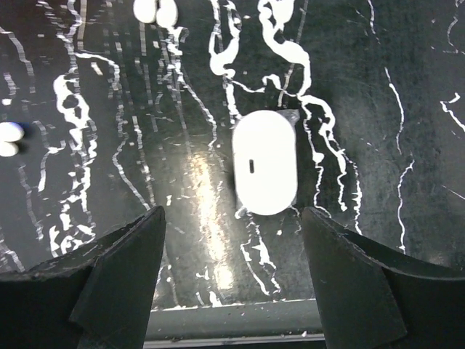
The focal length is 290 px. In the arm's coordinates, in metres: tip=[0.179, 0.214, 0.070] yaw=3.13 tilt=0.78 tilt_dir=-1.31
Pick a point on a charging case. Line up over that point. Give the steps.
Charging case: pixel (264, 163)
Going straight down, the gripper lands at: (248, 200)
Gap right in the picture ≈ 0.011 m
Gap up in the picture ≈ 0.024 m
Picture right, in the arm's axes = (cos(yaw), sin(yaw)) = (cos(3.13), sin(3.13)) = (-1.000, 0.012)
Picture up, in the arm's axes = (-sin(yaw), cos(yaw)) = (-0.012, -1.000)
Move = gap right * picture right + gap up * picture up = 0.011 * (-1.000, 0.012) + 0.024 * (-0.012, -1.000) = (-0.011, -0.024) m
New position = tip + move = (0.179, 0.214) + (-0.011, -0.024) = (0.168, 0.190) m
Distance to move = sqrt((-0.011)^2 + (-0.024)^2) = 0.026 m
Lined up before moving (within 0.02 m)? 0.026 >= 0.02, so no
